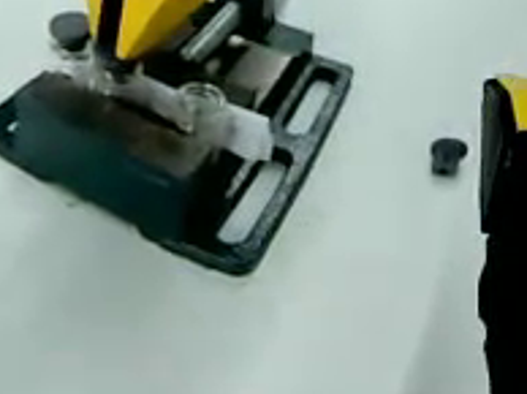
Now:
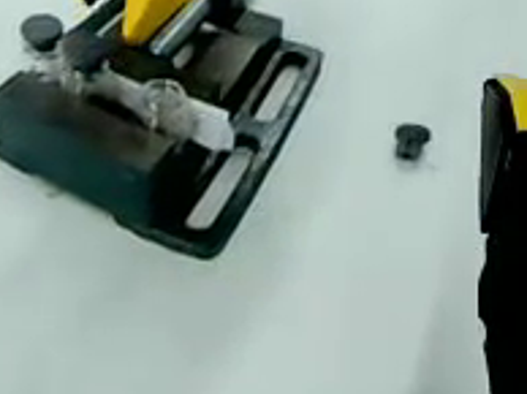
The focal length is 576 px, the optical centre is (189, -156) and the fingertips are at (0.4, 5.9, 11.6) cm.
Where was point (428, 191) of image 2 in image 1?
[459, 204]
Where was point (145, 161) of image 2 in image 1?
[180, 167]
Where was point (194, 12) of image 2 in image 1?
[224, 21]
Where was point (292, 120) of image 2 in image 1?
[323, 136]
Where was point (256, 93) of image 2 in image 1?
[288, 106]
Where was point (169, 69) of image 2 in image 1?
[204, 74]
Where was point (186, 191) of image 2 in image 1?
[217, 204]
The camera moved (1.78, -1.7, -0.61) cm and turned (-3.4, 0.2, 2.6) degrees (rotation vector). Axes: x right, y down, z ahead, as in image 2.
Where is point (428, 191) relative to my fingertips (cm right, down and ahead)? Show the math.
Same point in image 1: (459, 204)
Lens distortion: too large to triangulate
Estimated depth ≈ 22.7 cm
Right of the camera ≈ 11.7 cm
Down from the camera ≈ 17.0 cm
From the fingertips = (right, down, depth) - fingertips = (11.7, 17.0, 22.7) - (0.4, 5.9, 11.6) = (11.3, 11.1, 11.1) cm
If I closed now, would that point be between the fingertips? no
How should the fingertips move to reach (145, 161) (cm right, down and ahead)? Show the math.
Same point in image 1: (180, 167)
Lens distortion: too large to triangulate
Estimated depth ≈ 19.8 cm
Right of the camera ≈ -1.7 cm
Down from the camera ≈ 12.2 cm
From the fingertips = (right, down, depth) - fingertips = (-1.7, 12.2, 19.8) - (0.4, 5.9, 11.6) = (-2.1, 6.3, 8.2) cm
If I closed now, would that point be between the fingertips? no
